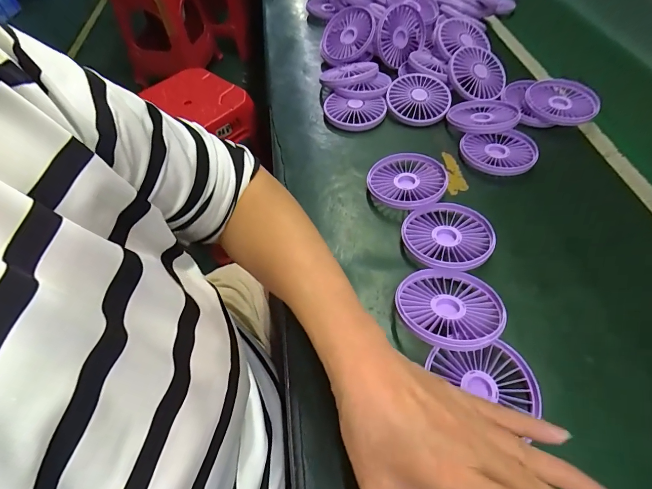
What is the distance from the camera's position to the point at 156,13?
1.316 metres

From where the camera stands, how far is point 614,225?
1.349 ft

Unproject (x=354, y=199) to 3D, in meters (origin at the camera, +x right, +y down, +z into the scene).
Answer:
(0.034, -0.053, 0.407)

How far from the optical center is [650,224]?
15.30 inches

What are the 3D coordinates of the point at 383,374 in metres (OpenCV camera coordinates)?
(0.034, 0.077, 0.205)

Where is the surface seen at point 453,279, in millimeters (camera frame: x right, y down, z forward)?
(123, 34, 333)

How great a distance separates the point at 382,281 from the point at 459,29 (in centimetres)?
48.0

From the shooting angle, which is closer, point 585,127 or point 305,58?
point 585,127

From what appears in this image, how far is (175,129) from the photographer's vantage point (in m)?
0.244

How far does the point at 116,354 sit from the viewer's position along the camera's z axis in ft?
0.524

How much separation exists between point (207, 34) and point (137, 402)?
1810 millimetres

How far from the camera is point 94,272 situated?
0.163 m

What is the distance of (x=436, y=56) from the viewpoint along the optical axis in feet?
1.727

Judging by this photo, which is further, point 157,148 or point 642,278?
point 642,278

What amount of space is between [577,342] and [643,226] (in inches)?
8.01

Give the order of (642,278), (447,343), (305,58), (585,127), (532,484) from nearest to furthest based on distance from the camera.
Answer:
1. (532,484)
2. (447,343)
3. (642,278)
4. (585,127)
5. (305,58)

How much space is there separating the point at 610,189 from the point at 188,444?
20.49 inches

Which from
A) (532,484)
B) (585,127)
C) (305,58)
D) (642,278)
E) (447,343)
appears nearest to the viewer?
(532,484)

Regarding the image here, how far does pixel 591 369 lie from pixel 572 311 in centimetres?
4.9

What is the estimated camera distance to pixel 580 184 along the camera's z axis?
448mm

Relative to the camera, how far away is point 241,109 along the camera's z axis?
920 mm

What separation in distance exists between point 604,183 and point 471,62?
0.811 feet

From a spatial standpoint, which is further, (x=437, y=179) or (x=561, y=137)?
(x=561, y=137)
